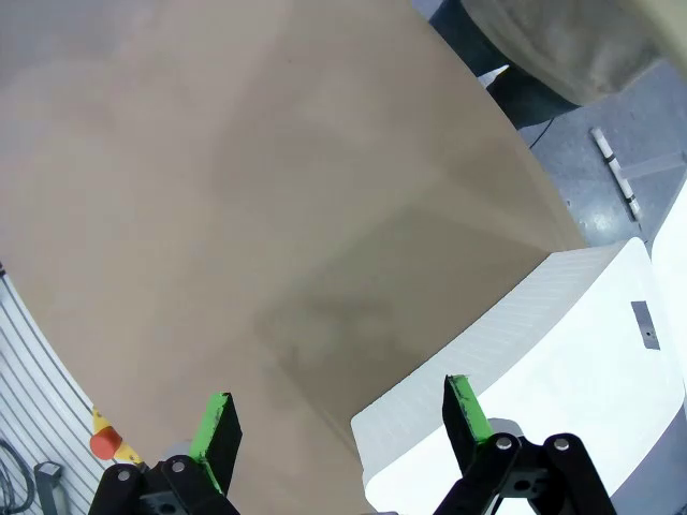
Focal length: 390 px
(1) What depth does the camera see the surface at [473, 333] at? (Unit: cm) No need to be exact.
Solution: 36 centimeters
(2) Looking at this photo, what's the depth of the surface at [370, 384]? (Unit: cm) No need to be exact.
Solution: 39 centimeters
(3) Depth estimate for the surface at [79, 279], please. (Unit: cm) No need to be exact.
Solution: 40 centimeters
